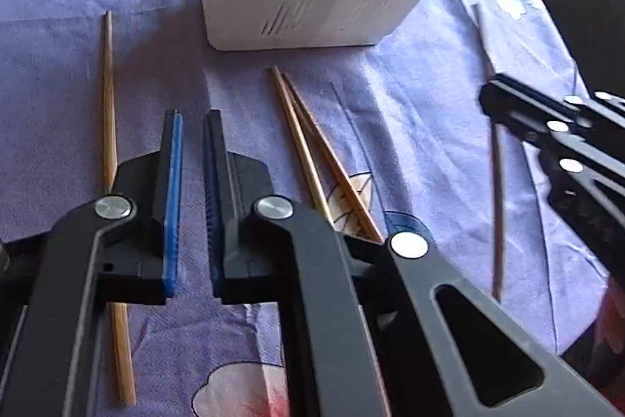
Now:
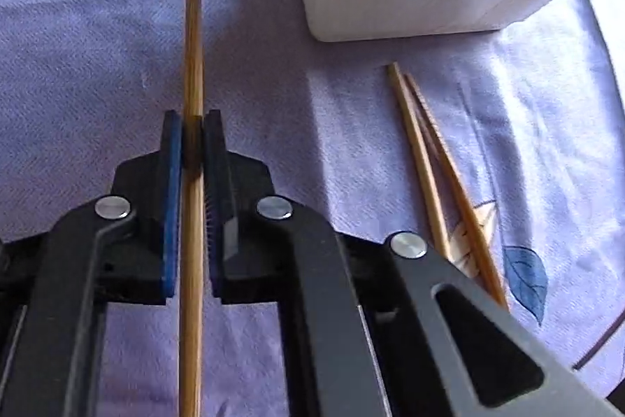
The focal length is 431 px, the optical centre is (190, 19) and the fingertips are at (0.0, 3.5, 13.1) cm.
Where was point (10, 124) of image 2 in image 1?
out of view
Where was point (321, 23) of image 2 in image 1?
[217, 38]
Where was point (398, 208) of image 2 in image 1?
[279, 171]
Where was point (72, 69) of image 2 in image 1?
[39, 64]
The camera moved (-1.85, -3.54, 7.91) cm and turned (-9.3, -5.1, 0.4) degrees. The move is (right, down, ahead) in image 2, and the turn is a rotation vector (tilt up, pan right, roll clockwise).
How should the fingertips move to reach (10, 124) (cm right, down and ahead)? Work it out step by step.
In image 1: out of view, so can't triangulate
Depth ≈ 17.2 cm
Right of the camera ≈ -7.8 cm
Down from the camera ≈ 4.6 cm
From the fingertips = (right, down, depth) − fingertips = (-7.8, 4.6, 17.2) − (0.0, 3.5, 13.1) = (-7.8, 1.1, 4.1) cm
Would closing now pinch that exact spot? no
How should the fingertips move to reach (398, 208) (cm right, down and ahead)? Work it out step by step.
In image 1: (279, 171)
Lens distortion: too large to triangulate
Depth ≈ 16.1 cm
Right of the camera ≈ 9.2 cm
Down from the camera ≈ 8.4 cm
From the fingertips = (right, down, depth) − fingertips = (9.2, 8.4, 16.1) − (0.0, 3.5, 13.1) = (9.2, 4.9, 3.0) cm
Would closing now pinch that exact spot? no
